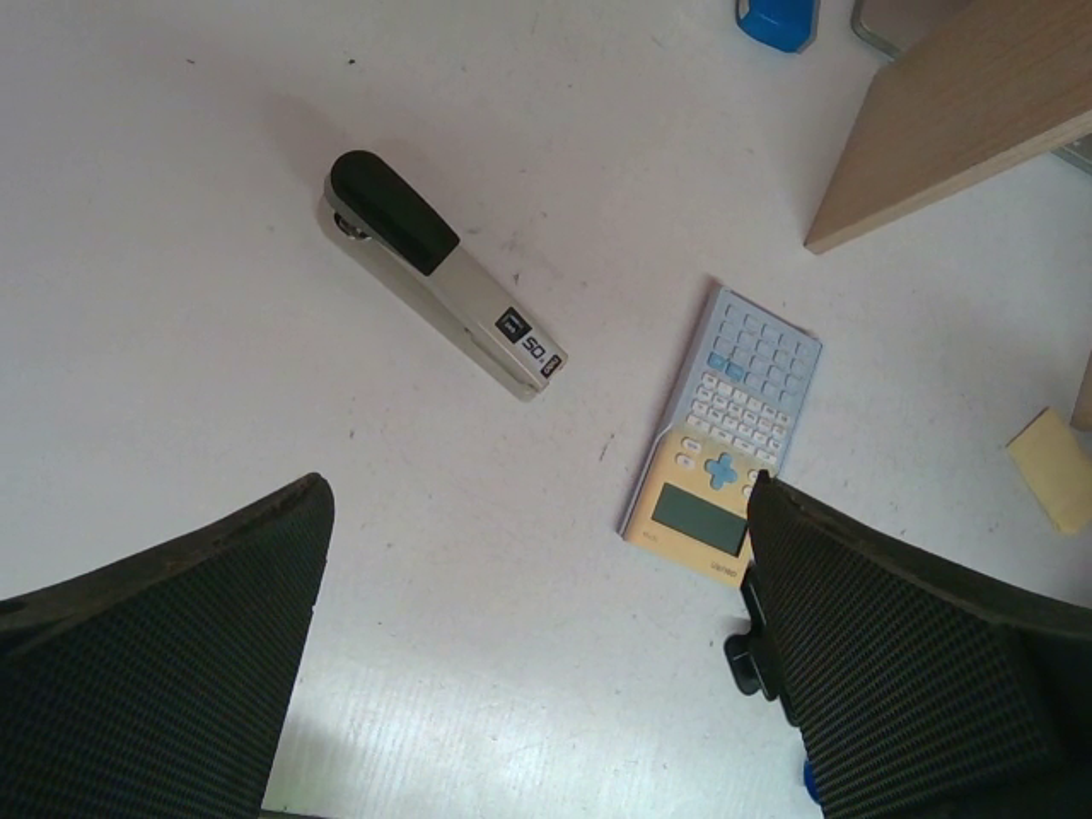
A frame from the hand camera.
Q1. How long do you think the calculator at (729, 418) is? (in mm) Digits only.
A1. 158

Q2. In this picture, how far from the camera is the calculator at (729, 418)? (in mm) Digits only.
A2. 389

